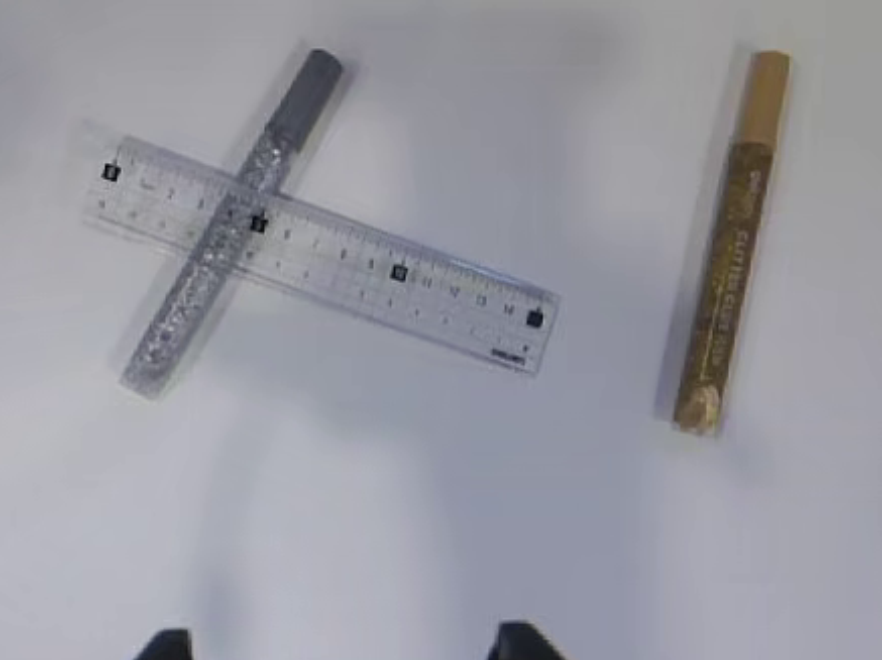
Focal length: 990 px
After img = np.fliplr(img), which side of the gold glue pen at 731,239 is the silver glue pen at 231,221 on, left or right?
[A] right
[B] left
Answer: A
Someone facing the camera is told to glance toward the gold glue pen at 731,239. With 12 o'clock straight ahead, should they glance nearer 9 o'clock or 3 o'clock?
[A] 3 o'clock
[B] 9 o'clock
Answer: B
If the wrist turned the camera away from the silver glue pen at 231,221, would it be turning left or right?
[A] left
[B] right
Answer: B
